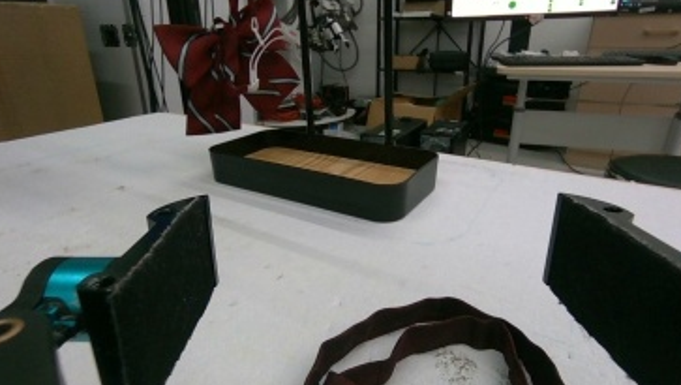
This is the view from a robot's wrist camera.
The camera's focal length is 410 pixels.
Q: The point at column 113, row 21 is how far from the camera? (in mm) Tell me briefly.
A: From the lens, the point at column 113, row 21 is about 2044 millimeters away.
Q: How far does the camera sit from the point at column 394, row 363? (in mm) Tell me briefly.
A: The z-distance from the camera to the point at column 394, row 363 is 165 millimeters.
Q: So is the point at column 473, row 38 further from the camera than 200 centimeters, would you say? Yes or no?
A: yes
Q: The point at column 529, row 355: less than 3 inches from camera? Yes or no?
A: no
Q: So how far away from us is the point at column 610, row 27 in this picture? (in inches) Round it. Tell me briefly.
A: The point at column 610, row 27 lies at roughly 80 inches from the camera.
